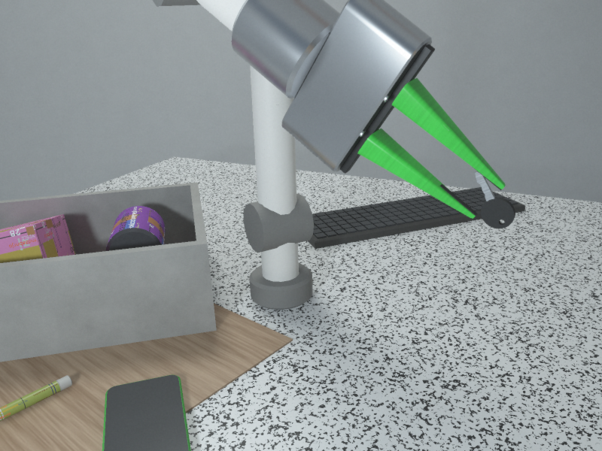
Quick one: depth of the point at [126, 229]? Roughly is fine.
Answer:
714 mm
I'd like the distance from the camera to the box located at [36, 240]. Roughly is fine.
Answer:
676 mm
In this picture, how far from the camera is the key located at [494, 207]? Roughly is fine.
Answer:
389 mm
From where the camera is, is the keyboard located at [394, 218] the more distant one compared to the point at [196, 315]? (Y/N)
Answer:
Y
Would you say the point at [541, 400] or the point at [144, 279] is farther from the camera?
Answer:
the point at [144, 279]
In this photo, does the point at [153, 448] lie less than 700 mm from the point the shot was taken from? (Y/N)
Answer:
Y
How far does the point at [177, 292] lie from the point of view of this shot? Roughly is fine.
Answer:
662 mm
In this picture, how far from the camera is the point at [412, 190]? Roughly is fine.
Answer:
1197 mm
